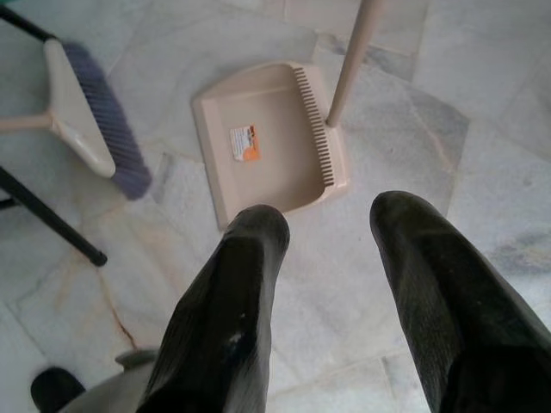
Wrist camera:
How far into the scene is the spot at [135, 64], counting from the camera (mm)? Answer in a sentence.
The camera sees the spot at [135, 64] at a depth of 665 mm.
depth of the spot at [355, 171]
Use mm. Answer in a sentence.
From where the picture was taken, the spot at [355, 171] is about 648 mm away.
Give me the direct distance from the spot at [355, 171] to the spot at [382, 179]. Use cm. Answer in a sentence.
A straight line from the spot at [355, 171] to the spot at [382, 179] would be 5.2 cm long.
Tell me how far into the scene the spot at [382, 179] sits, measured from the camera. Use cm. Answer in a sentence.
From the lens, the spot at [382, 179] is about 65.0 cm away.
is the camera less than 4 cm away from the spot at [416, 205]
no
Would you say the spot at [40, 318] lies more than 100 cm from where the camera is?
no
